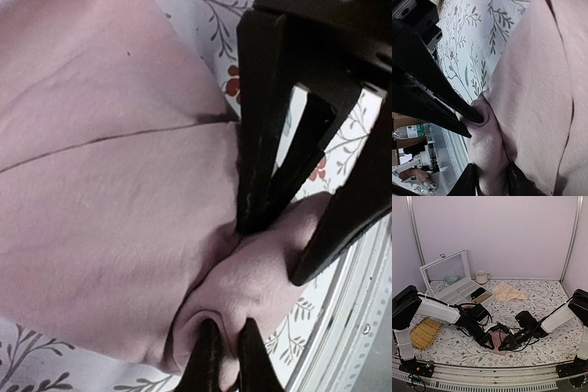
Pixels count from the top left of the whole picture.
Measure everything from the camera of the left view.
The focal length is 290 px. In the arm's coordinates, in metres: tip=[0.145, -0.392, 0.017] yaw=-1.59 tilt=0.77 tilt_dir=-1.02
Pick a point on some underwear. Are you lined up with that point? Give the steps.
Underwear: pixel (85, 179)
Going straight down, the gripper lands at: (213, 320)
Offset right in the picture ~ -0.042 m
Offset up in the picture ~ 0.054 m
Picture right, in the arm's axes = (cos(yaw), sin(yaw)) = (cos(-1.59), sin(-1.59)) = (-0.019, -1.000)
Picture up, in the arm's axes = (-sin(yaw), cos(yaw)) = (1.000, -0.019)
Move = offset right * picture right + offset up * picture up = -0.042 * (-0.019, -1.000) + 0.054 * (1.000, -0.019) = (0.055, 0.041) m
Target = tip + move = (0.145, -0.392) + (0.055, 0.041) = (0.200, -0.351) m
Length of the move = sqrt(0.055**2 + 0.041**2) = 0.069 m
Lined up (within 0.02 m)? 0.069 >= 0.02, so no
